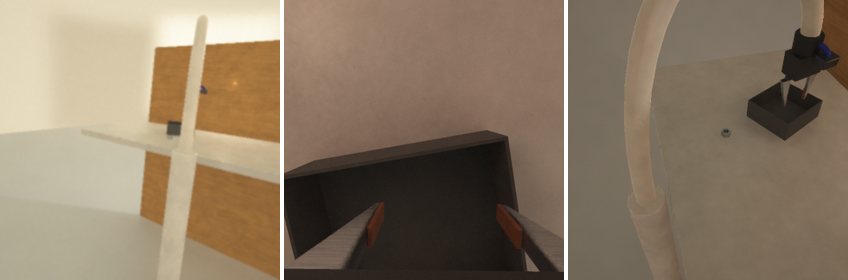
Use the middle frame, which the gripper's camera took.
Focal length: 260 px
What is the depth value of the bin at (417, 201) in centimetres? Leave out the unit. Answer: 24
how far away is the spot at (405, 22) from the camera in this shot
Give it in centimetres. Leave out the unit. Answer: 23
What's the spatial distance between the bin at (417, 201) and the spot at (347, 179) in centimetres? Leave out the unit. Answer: 7
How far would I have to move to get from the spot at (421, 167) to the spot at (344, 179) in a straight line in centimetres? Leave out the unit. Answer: 7
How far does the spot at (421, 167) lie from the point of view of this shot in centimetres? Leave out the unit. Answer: 24
